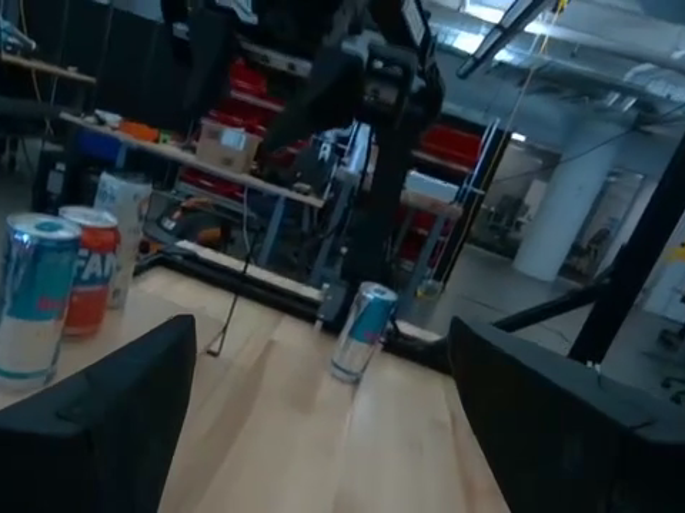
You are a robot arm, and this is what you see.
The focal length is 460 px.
Question: Because of the red can at (94, 265), which side of the frame is the risky lane, left or right?
Answer: left

Question: To close the sideways distance to the red can at (94, 265), should the arm shift left or right as seen by the wrist camera?
Answer: left

